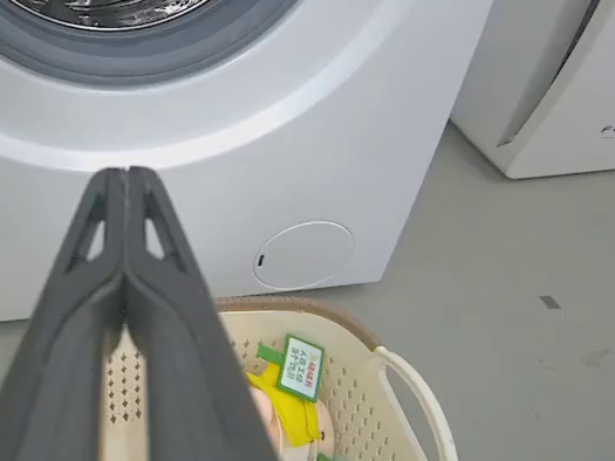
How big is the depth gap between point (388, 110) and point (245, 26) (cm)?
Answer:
By about 9.4 centimetres.
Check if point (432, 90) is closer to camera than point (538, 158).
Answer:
yes
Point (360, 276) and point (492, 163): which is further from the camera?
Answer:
Point (492, 163) is further.
